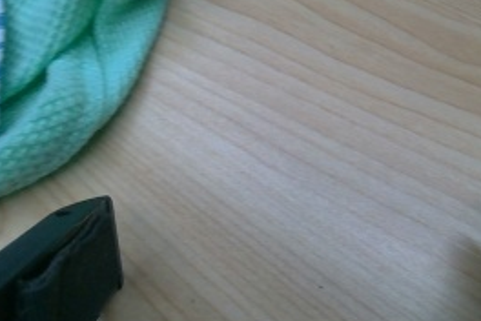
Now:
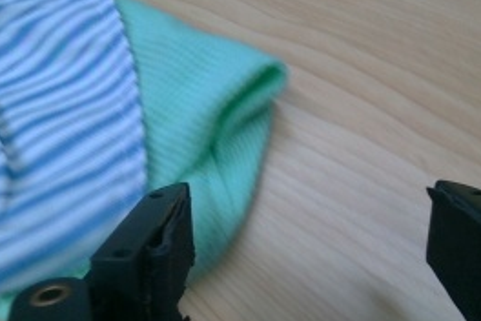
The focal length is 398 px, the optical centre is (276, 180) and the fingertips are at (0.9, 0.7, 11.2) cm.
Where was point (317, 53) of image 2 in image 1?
out of view
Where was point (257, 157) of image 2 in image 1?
[143, 44]
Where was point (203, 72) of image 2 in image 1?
out of view
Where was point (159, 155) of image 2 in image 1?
[21, 38]
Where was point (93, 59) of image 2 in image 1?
out of view
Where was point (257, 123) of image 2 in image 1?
[146, 7]
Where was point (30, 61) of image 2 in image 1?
out of view
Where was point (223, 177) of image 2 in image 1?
[102, 65]
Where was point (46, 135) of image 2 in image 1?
out of view
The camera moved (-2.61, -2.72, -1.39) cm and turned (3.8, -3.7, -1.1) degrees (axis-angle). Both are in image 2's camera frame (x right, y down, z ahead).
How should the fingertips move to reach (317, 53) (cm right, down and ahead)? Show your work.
Match in image 1: out of view, so can't triangulate
Depth by eye ≈ 17.7 cm
Right of the camera = (x - centre x) × depth / focal length = (317 - 276) × 17.7 / 398 = 1.8 cm
Down from the camera = (y - centre y) × depth / focal length = (53 - 180) × 17.7 / 398 = -5.6 cm
From the fingertips = (right, down, depth) - fingertips = (1.8, -5.6, 17.7) - (0.9, 0.7, 11.2) = (0.9, -6.3, 6.5) cm
Is that point where the fingertips would close? no
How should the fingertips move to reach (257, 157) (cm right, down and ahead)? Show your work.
Match in image 1: (143, 44)
Lens distortion: small
With the camera's turn undone = (143, 44) rotated by (-3.8, 3.7, 1.1) degrees = (176, 73)
Shift in y = 73 - 157 = -84 px
Pixels from centre = 73 - 180 = -107 px
Depth = (focal length × move down - pixels from centre × move ahead) / shift = (398 × (-2.72) - (-107) × (-1.39)) / (-84) = (-1082.56 - 148.73) / (-84) = -1231.29 / (-84) = 14.7 cm
Right of the camera = (x - centre x) × depth / focal length = (257 - 276) × 14.7 / 398 = -0.7 cm
Down from the camera = (y - centre y) × depth / focal length = (157 - 180) × 14.7 / 398 = -0.8 cm
From the fingertips = (right, down, depth) - fingertips = (-0.7, -0.8, 14.7) - (0.9, 0.7, 11.2) = (-1.6, -1.5, 3.5) cm
Is that point where the fingertips would close? no
